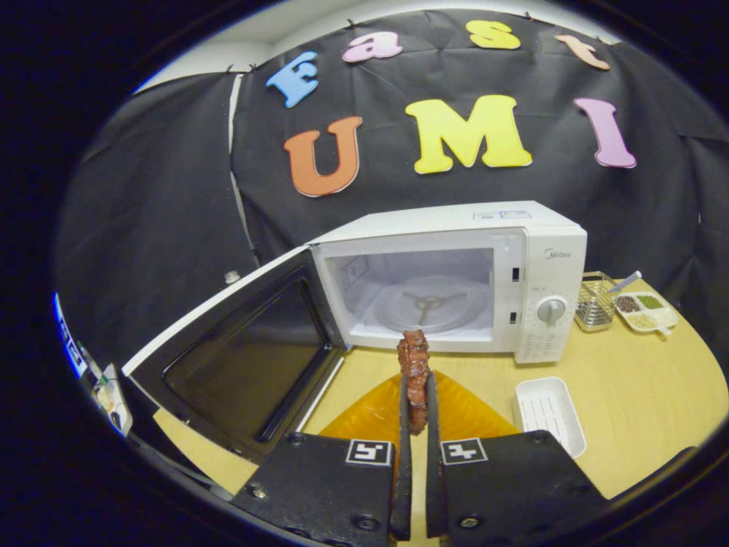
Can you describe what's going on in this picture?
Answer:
A black gripper holds a browned, meat-like piece in front of an open white microwave on a light wood-coloured table, with colourful letters on a black backdrop behind it.
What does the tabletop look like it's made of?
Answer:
Light-coloured wood
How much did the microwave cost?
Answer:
The photo can't tell us what the microwave cost.
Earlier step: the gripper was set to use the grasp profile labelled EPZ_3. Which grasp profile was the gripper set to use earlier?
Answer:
The gripper was set to use grasp profile EPZ_3.
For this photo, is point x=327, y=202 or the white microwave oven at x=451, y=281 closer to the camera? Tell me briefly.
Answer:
The white microwave oven at x=451, y=281 is closer to the camera.
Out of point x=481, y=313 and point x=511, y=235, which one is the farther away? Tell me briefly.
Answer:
My answer is point x=481, y=313.
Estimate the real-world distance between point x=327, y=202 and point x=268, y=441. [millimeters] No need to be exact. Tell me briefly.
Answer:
Estimated: 790 millimetres.
